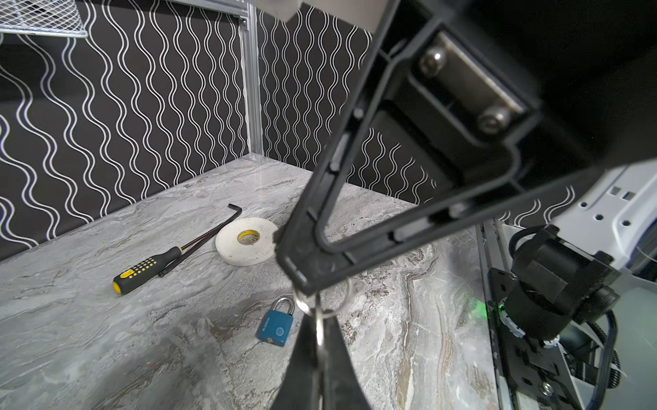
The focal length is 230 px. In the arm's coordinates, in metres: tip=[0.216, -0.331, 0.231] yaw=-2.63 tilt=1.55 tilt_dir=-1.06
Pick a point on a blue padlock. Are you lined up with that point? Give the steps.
Blue padlock: at (275, 325)
Spot straight below the gripper: (321, 324)
Error right in the picture ~ -0.046 m
Error up in the picture ~ 0.133 m
Picture right, in the arm's axes = (cos(yaw), sin(yaw)) = (cos(-2.63), sin(-2.63)) = (-0.872, -0.490)
Picture up, in the arm's axes = (-sin(yaw), cos(yaw)) = (0.490, -0.872)
Move = error right * picture right + error up * picture up = -0.046 * (-0.872, -0.490) + 0.133 * (0.490, -0.872) = (0.105, -0.093) m
New position = tip + move = (0.216, -0.331) + (0.105, -0.093) = (0.321, -0.424) m
Distance to move = sqrt(0.105**2 + (-0.093)**2) = 0.140 m
Lined up (within 0.02 m)? 0.140 >= 0.02, so no
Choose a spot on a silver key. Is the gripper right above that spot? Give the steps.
Silver key: at (320, 333)
Spot straight below the gripper: (321, 324)
Error right in the picture ~ -0.001 m
Error up in the picture ~ -0.011 m
Picture right, in the arm's axes = (cos(yaw), sin(yaw)) = (cos(-2.63), sin(-2.63)) = (-0.872, -0.490)
Picture up, in the arm's axes = (-sin(yaw), cos(yaw)) = (0.490, -0.872)
Move = error right * picture right + error up * picture up = -0.001 * (-0.872, -0.490) + (-0.011) * (0.490, -0.872) = (-0.005, 0.010) m
New position = tip + move = (0.216, -0.331) + (-0.005, 0.010) = (0.211, -0.321) m
Distance to move = sqrt((-0.005)**2 + 0.010**2) = 0.011 m
Lined up (within 0.02 m)? 0.011 < 0.02, so yes
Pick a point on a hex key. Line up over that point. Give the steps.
Hex key: at (213, 231)
Spot straight below the gripper: (321, 324)
Error right in the picture ~ -0.198 m
Error up in the picture ~ 0.313 m
Picture right, in the arm's axes = (cos(yaw), sin(yaw)) = (cos(-2.63), sin(-2.63)) = (-0.872, -0.490)
Picture up, in the arm's axes = (-sin(yaw), cos(yaw)) = (0.490, -0.872)
Move = error right * picture right + error up * picture up = -0.198 * (-0.872, -0.490) + 0.313 * (0.490, -0.872) = (0.326, -0.176) m
New position = tip + move = (0.216, -0.331) + (0.326, -0.176) = (0.542, -0.507) m
Distance to move = sqrt(0.326**2 + (-0.176)**2) = 0.370 m
Lined up already (within 0.02 m)? 0.370 >= 0.02, so no
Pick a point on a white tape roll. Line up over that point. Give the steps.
White tape roll: at (247, 241)
Spot straight below the gripper: (321, 324)
Error right in the picture ~ -0.127 m
Error up in the picture ~ 0.295 m
Picture right, in the arm's axes = (cos(yaw), sin(yaw)) = (cos(-2.63), sin(-2.63)) = (-0.872, -0.490)
Picture up, in the arm's axes = (-sin(yaw), cos(yaw)) = (0.490, -0.872)
Move = error right * picture right + error up * picture up = -0.127 * (-0.872, -0.490) + 0.295 * (0.490, -0.872) = (0.255, -0.195) m
New position = tip + move = (0.216, -0.331) + (0.255, -0.195) = (0.471, -0.526) m
Distance to move = sqrt(0.255**2 + (-0.195)**2) = 0.321 m
Lined up already (within 0.02 m)? 0.321 >= 0.02, so no
